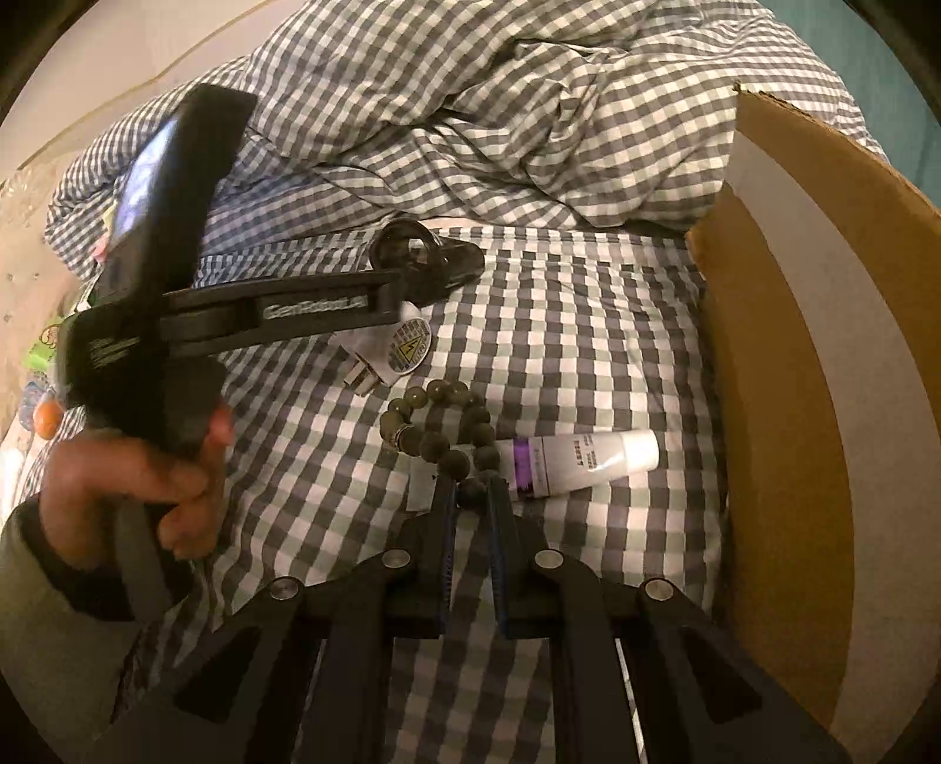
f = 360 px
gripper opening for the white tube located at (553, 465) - 24 millimetres.
